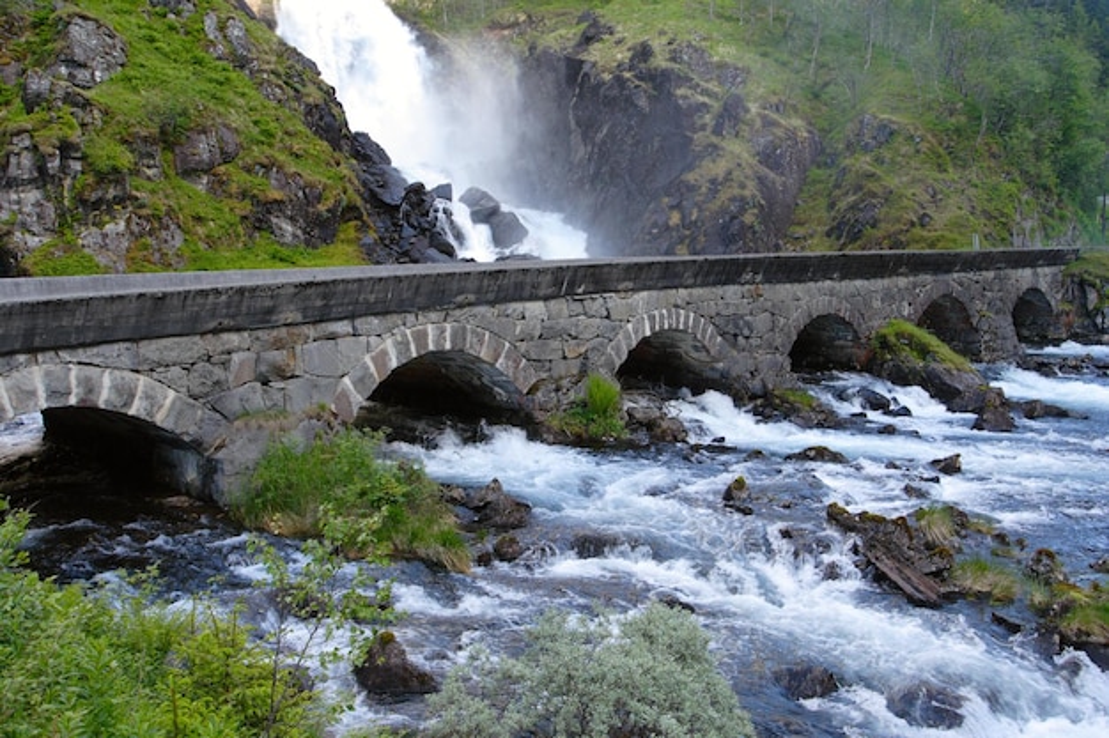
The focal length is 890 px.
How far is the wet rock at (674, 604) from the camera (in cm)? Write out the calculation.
Edge pixels: (657, 599), (695, 607)
Physical span ≈ 32.5 cm
Span in the image = √((695 − 657)² + (607 − 599)²) = 39 px
Distance from the camera = focal length × physical span / span in the image = 890 × 32.5 / 39 = 741.7 cm
